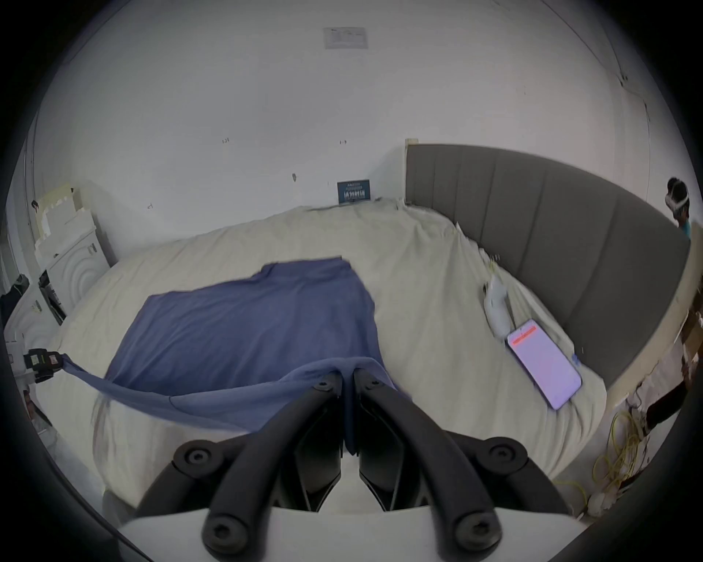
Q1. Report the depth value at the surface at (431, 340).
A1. ~321 mm

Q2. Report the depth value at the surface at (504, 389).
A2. ~228 mm

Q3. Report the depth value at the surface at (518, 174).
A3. ~317 mm

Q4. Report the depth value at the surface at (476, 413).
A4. ~211 mm

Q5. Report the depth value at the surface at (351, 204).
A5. ~1028 mm

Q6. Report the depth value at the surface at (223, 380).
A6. ~279 mm

